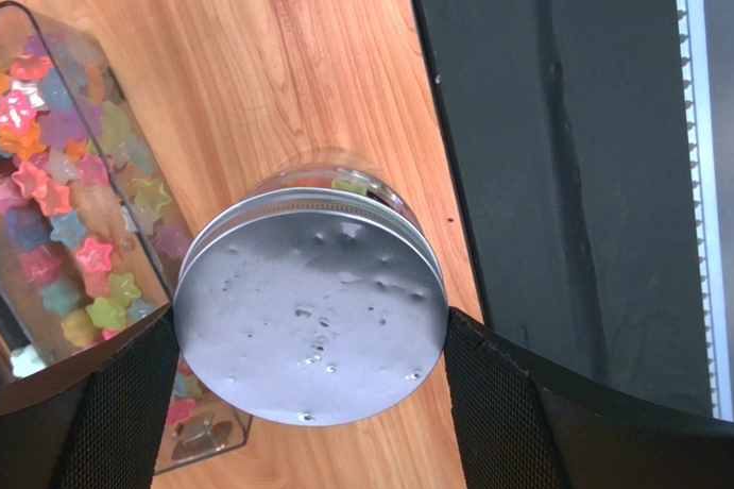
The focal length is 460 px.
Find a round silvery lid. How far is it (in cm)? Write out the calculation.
Pixel: (309, 303)
Edges: (174, 306), (446, 306)
Size in pixels = 446 - 174 = 272 px
True size: about 7.7 cm
Depth = focal length * true size / size in pixels = 460 * 7.7 / 272 = 13.0 cm
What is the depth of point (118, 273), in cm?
27.7
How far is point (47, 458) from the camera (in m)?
0.07
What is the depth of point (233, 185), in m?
0.26
